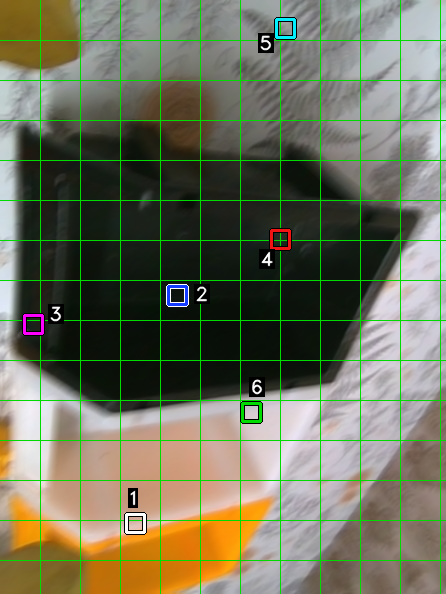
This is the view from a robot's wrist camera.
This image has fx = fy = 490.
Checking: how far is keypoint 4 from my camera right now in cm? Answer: 31.3
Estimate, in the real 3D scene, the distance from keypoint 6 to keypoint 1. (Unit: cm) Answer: 11.3
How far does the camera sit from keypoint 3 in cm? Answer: 24.1
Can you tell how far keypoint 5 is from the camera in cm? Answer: 23.5
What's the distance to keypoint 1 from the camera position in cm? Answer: 31.3
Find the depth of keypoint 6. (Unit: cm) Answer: 37.1
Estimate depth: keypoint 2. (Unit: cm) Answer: 30.8
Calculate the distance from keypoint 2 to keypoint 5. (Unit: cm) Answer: 16.1
